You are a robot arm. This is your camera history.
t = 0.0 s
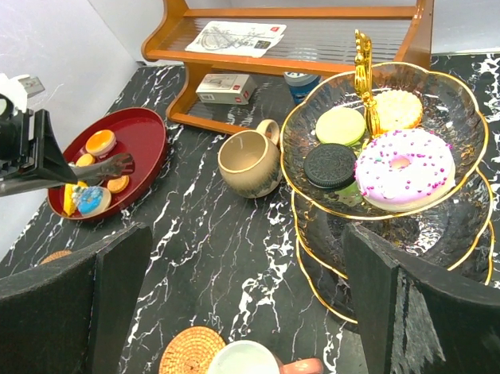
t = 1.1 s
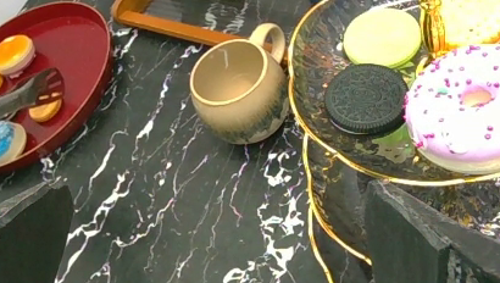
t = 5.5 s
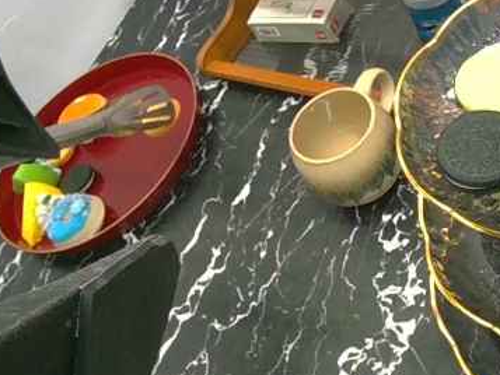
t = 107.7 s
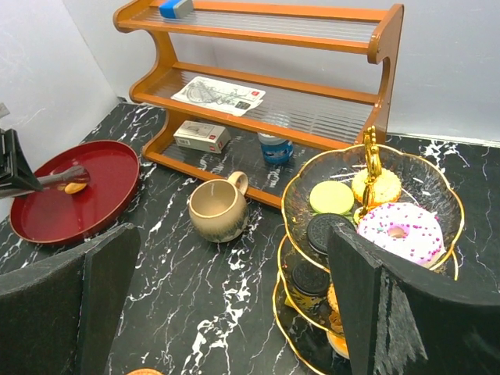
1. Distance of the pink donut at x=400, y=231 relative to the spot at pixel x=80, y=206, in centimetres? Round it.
68
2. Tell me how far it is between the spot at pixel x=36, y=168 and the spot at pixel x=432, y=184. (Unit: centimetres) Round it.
90
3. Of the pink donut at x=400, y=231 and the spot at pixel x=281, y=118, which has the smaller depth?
pink donut at x=400, y=231
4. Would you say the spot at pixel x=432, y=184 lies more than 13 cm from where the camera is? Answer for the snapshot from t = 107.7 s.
Yes
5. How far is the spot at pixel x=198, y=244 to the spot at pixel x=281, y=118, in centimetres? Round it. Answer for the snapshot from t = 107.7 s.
27
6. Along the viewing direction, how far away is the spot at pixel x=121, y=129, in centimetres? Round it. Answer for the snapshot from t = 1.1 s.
67
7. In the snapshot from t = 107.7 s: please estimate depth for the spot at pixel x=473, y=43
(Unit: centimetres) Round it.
56
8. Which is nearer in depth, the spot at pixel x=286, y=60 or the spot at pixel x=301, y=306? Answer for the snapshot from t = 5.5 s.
spot at pixel x=301, y=306
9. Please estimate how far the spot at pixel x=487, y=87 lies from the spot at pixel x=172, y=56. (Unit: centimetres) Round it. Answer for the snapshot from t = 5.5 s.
58
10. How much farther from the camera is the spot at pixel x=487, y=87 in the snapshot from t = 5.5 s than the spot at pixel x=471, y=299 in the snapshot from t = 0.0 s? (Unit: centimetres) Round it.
23
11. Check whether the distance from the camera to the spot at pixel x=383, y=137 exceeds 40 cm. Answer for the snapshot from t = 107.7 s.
Yes
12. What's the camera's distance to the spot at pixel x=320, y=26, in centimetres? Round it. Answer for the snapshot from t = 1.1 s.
32
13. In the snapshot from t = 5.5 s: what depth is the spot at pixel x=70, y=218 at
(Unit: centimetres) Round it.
74
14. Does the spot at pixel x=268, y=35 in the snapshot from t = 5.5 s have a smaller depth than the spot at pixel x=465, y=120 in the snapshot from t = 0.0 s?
No
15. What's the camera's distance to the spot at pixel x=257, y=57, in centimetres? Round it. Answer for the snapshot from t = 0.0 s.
54
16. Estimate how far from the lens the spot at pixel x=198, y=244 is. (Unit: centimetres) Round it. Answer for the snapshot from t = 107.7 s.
62
